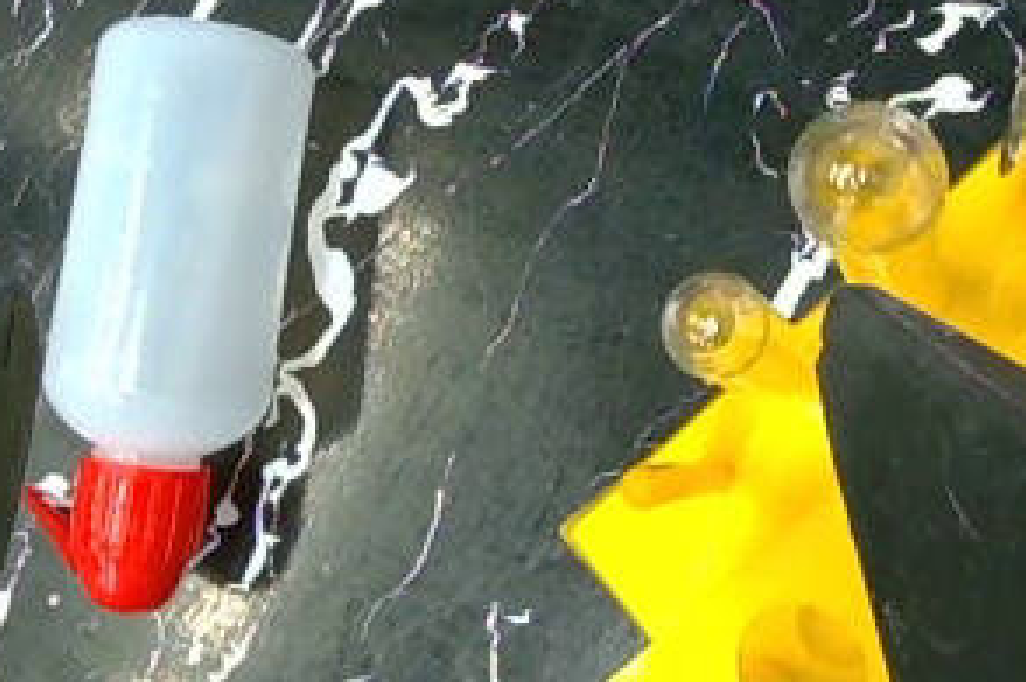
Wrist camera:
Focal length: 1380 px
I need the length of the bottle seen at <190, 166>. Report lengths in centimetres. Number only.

14.8

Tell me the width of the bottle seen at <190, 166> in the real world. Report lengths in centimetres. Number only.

5.6

